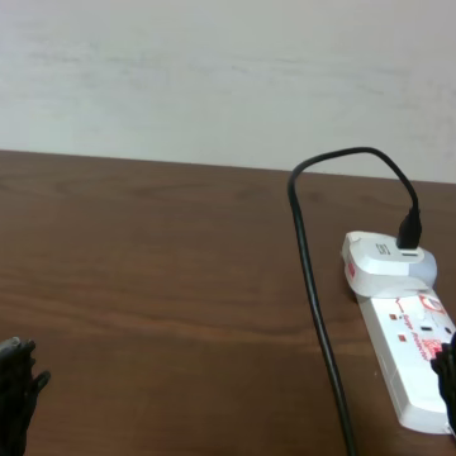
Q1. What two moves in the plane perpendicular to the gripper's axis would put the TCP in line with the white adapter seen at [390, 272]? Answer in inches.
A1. 5.1 inches right, 3.9 inches down

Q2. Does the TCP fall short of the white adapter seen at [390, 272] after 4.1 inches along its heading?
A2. yes

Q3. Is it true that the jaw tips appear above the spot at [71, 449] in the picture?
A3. yes

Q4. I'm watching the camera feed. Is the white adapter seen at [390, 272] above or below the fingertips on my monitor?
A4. above

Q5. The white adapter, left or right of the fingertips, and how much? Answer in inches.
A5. 5.1 inches right

